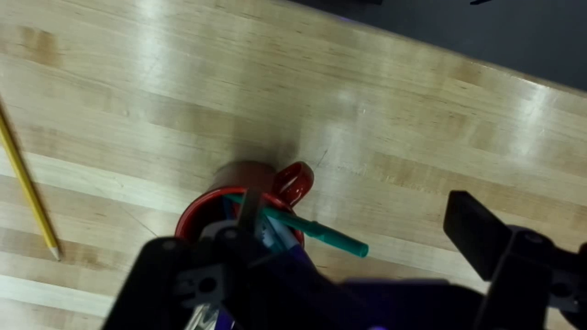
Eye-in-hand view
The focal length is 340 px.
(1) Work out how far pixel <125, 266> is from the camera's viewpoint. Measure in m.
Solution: 0.331
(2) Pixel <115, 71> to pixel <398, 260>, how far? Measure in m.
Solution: 0.315
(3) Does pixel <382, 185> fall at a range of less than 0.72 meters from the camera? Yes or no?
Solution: yes
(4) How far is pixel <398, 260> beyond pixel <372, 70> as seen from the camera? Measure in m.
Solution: 0.055
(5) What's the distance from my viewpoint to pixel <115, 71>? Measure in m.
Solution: 0.278
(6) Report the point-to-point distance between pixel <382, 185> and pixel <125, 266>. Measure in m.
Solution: 0.262
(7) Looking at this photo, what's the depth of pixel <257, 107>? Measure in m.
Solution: 0.292
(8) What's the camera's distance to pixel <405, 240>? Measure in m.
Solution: 0.337
